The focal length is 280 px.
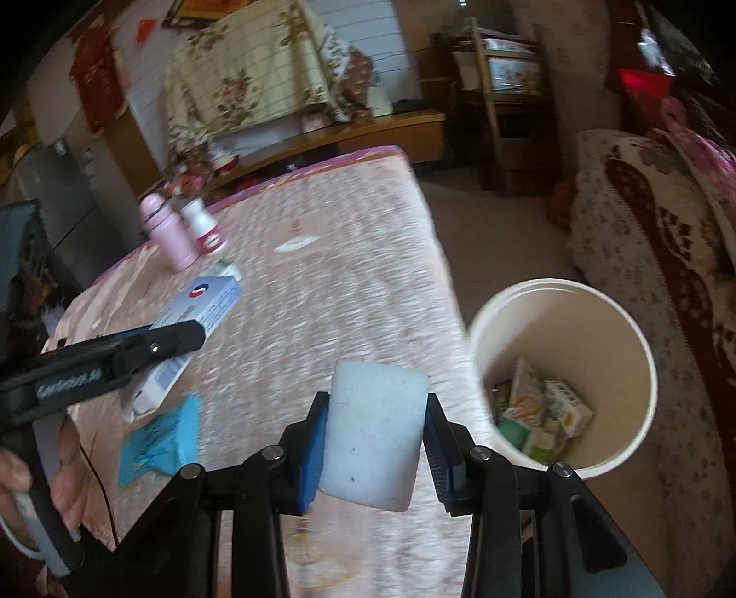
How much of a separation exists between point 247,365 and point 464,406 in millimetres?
204

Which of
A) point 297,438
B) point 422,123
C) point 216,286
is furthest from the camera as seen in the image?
point 422,123

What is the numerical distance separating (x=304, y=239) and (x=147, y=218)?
317 millimetres

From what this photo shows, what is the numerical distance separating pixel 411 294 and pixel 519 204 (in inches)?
45.64

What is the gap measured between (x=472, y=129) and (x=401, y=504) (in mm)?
1569

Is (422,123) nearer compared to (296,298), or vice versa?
(296,298)

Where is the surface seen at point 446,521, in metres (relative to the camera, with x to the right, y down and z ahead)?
(0.046, 0.121, 0.139)

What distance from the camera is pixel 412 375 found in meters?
0.107

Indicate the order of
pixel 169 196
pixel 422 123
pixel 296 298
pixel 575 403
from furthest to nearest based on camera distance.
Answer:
pixel 169 196, pixel 422 123, pixel 575 403, pixel 296 298

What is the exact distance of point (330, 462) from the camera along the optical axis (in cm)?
9.6

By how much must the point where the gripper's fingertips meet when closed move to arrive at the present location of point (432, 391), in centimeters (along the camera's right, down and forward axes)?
(4.2, 1.2, 7.0)

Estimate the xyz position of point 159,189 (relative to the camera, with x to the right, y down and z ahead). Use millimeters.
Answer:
(-1309, -831, 1227)

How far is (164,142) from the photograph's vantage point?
3.855 ft

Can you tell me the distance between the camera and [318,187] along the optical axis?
1.714 ft

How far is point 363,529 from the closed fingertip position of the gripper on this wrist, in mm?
97

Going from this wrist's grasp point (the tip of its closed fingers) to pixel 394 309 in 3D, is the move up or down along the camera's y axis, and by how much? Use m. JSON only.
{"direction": "up", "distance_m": 0.050}

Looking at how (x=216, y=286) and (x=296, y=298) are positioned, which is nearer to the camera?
(x=216, y=286)

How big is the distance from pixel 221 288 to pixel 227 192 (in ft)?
5.017

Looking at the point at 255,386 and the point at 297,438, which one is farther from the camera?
the point at 255,386

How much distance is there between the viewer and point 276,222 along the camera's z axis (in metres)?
0.460

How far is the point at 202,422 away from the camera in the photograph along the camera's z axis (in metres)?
0.227

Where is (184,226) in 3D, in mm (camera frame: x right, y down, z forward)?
(-360, -188, 430)

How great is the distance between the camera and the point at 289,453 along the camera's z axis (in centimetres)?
7.7

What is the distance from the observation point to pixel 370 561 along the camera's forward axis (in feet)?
0.430

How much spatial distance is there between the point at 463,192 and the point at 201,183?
1405 millimetres

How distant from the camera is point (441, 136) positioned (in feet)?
3.741

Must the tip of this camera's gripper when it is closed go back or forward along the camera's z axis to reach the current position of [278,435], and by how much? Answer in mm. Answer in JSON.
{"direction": "forward", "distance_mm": 76}
